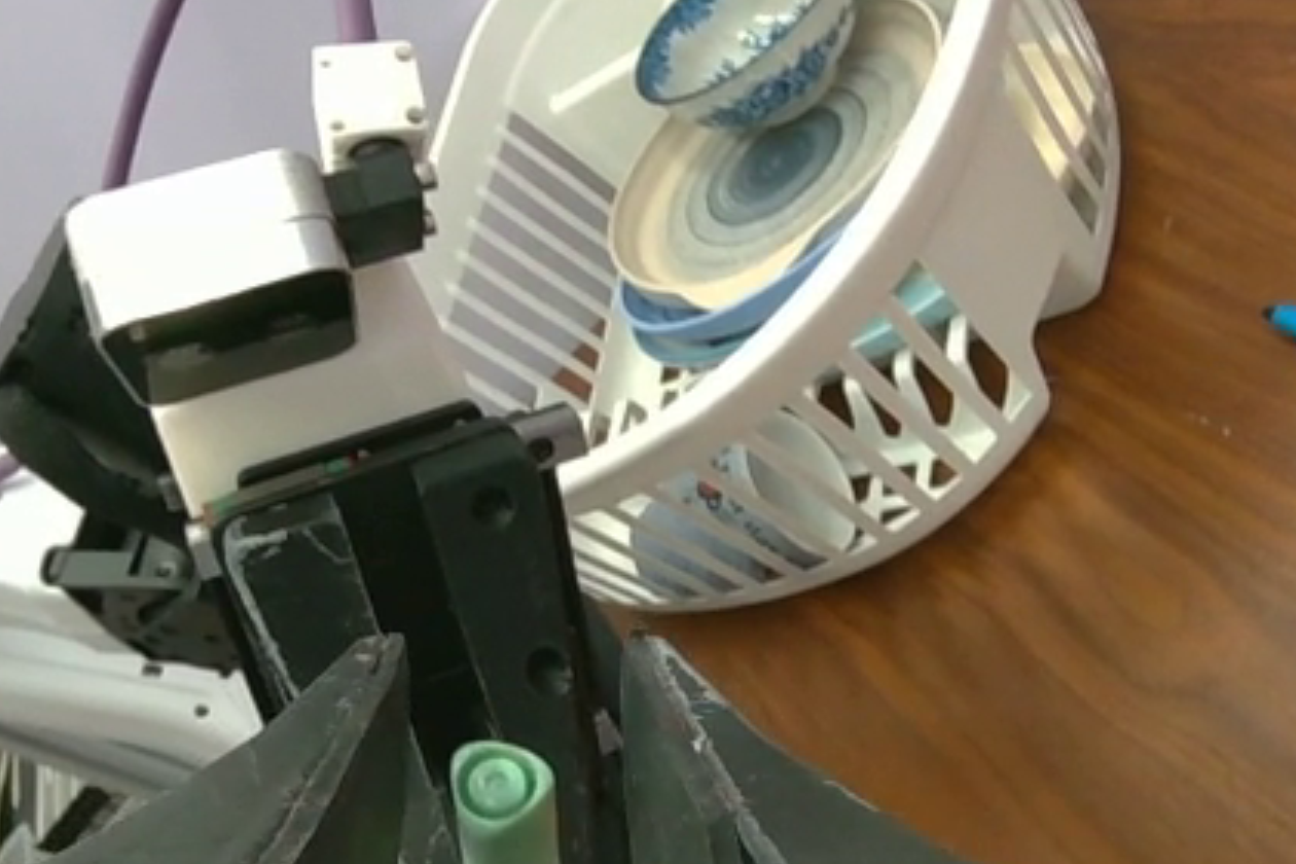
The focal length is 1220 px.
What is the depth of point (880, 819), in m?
0.09
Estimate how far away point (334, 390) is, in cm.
23.0
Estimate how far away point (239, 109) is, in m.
0.68
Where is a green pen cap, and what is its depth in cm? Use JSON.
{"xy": [501, 782], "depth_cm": 13.9}
